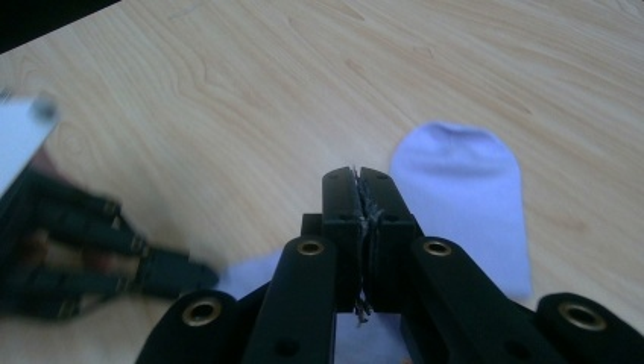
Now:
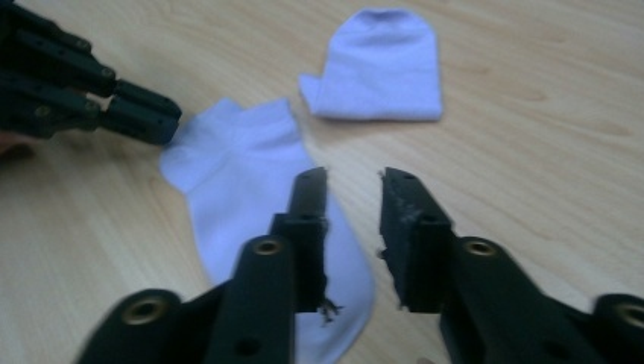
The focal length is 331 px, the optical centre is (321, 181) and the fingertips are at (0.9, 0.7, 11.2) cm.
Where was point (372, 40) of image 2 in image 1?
[444, 161]
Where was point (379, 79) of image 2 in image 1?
[454, 218]
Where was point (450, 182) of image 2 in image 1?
out of view
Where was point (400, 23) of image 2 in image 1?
[477, 144]
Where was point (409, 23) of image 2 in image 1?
[489, 146]
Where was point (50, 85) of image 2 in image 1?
[73, 259]
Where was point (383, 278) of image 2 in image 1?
out of view
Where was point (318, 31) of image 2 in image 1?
[376, 133]
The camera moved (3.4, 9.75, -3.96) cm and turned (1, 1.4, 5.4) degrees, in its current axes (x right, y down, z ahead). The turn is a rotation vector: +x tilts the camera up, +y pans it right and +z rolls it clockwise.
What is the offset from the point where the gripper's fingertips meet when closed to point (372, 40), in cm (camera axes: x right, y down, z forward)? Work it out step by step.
Match in image 1: (444, 161)
Lens distortion: small
Corrected for the turn = (444, 161) rotated by (-1, -1.4, -5.4) degrees = (433, 156)
Disparity in y = 156 - 40 = 116 px
Pixels from centre = 156 - 181 = -25 px
Depth = (focal length · move down - pixels from centre · move ahead) / disparity = (331 · 9.75 - (-25) · (-3.96)) / 116 = (3227.25 - 99) / 116 = 3128.25 / 116 = 27.0 cm
Right of the camera = (x - centre x) · depth / focal length = (372 - 321) · 27.0 / 331 = 4.2 cm
Down from the camera = (y - centre y) · depth / focal length = (40 - 181) · 27.0 / 331 = -11.5 cm
Offset = (right, down, depth) - fingertips = (4.2, -11.5, 27.0) - (0.9, 0.7, 11.2) = (3.3, -12.2, 15.8) cm
Between the fingers? no
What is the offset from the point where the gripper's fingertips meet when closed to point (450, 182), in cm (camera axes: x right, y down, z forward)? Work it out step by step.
Match in image 1: out of view, so can't triangulate
Depth by eye ≈ 19.7 cm
Right of the camera = (x - centre x) · depth / focal length = (450 - 321) · 19.7 / 331 = 7.7 cm
Down from the camera = (y - centre y) · depth / focal length = (182 - 181) · 19.7 / 331 = 0.1 cm
Offset = (right, down, depth) - fingertips = (7.7, 0.1, 19.7) - (0.9, 0.7, 11.2) = (6.8, -0.6, 8.5) cm
Between the fingers? no
